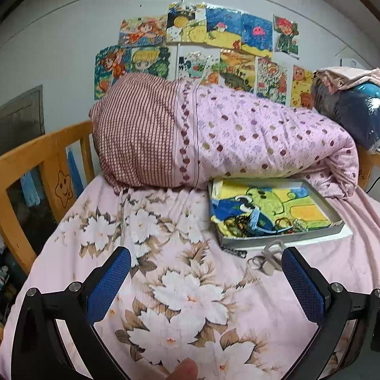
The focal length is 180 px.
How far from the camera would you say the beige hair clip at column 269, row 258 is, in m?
0.282
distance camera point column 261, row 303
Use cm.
22.2
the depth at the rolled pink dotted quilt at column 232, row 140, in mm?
466
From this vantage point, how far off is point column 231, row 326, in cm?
19.4
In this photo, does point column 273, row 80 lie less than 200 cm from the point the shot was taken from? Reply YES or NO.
YES
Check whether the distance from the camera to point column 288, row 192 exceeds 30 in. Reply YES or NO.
NO
